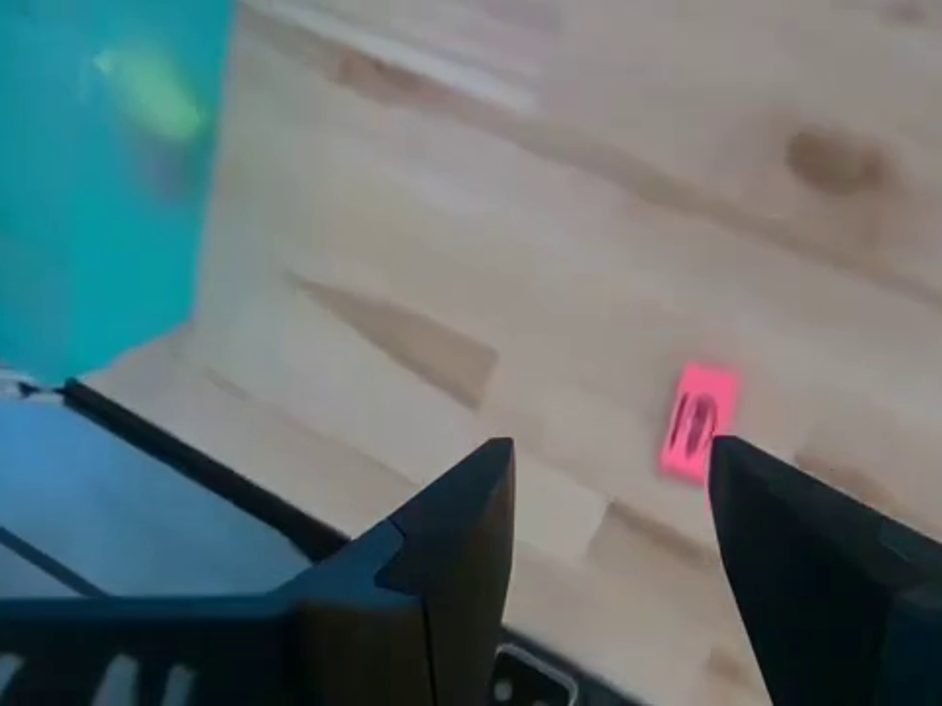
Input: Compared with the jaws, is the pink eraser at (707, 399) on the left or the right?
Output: Right.
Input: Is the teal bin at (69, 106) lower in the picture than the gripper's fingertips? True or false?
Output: False.
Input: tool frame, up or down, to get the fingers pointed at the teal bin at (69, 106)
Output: Up.
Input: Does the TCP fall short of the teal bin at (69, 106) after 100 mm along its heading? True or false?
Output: True.
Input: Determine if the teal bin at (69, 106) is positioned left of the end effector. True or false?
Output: True.
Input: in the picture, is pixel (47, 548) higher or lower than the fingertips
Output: Lower.
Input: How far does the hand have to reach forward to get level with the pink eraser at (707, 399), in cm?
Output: 13.0 cm.
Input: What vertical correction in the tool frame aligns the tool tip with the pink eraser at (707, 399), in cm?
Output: Down: 4.8 cm.
